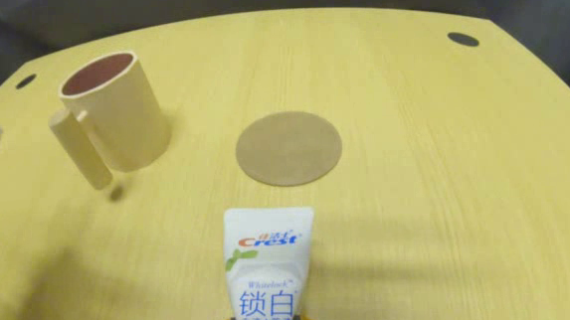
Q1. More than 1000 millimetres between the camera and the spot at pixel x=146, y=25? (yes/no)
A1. no

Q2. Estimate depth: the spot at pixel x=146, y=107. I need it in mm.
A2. 269 millimetres

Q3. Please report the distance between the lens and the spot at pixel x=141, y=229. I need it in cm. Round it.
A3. 24 centimetres

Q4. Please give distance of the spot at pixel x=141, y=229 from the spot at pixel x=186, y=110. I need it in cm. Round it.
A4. 16 centimetres

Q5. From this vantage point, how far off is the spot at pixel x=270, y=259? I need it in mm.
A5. 146 millimetres

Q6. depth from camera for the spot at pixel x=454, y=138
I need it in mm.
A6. 281 millimetres

